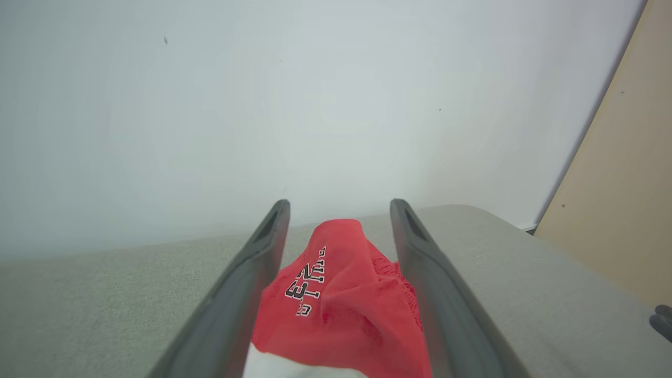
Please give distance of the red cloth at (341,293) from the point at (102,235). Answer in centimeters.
My estimate is 45.1 centimeters.
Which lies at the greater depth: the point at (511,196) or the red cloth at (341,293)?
Probably the point at (511,196).
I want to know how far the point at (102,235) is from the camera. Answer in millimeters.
Around 407 millimeters.
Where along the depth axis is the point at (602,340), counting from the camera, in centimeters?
The point at (602,340) sits about 29.6 centimeters away.
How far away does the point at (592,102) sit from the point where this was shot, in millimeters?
The camera is 1000 millimeters from the point at (592,102).
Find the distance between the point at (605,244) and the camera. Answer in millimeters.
I'd say 825 millimeters.
